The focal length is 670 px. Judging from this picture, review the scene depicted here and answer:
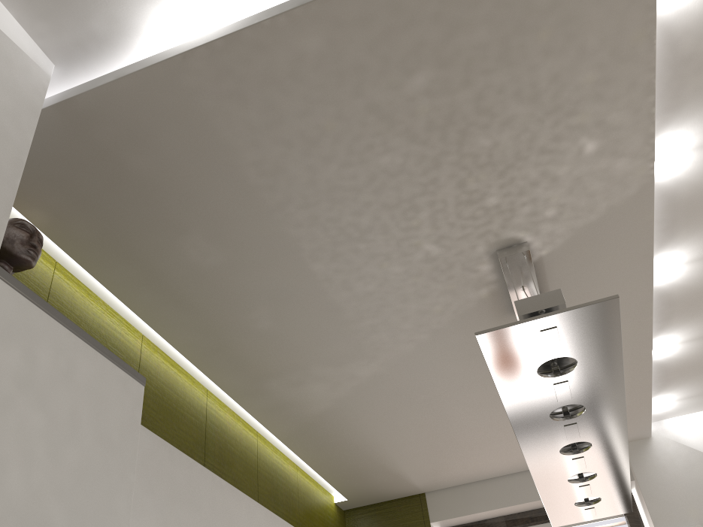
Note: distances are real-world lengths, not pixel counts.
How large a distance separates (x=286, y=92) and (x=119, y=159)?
533 mm

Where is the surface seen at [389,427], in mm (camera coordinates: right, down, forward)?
(200, 855, 3481)

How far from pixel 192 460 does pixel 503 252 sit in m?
1.27

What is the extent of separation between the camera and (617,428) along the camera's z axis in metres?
2.05

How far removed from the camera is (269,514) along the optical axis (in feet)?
8.27

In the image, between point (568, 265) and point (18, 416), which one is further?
point (568, 265)

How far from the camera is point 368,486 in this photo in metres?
4.11

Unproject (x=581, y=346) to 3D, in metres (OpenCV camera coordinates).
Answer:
(0.56, 0.20, 1.63)

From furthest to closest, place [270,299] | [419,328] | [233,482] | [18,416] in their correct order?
[233,482]
[419,328]
[270,299]
[18,416]

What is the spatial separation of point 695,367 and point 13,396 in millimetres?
3308

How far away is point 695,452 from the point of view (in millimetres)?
3820

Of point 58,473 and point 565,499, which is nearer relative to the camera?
point 58,473

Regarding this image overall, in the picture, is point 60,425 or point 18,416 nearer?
point 18,416

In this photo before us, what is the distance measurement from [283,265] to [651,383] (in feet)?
6.97

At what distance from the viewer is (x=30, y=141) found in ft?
5.09

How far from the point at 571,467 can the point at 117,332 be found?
1700 mm

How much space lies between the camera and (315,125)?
1880mm

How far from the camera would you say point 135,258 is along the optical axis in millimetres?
2245

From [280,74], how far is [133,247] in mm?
835

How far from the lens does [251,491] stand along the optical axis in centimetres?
319

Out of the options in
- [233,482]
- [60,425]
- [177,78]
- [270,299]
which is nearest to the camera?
[60,425]

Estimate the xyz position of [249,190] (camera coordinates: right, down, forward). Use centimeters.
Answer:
(-31, -22, 205)

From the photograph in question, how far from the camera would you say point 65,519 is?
4.29 feet
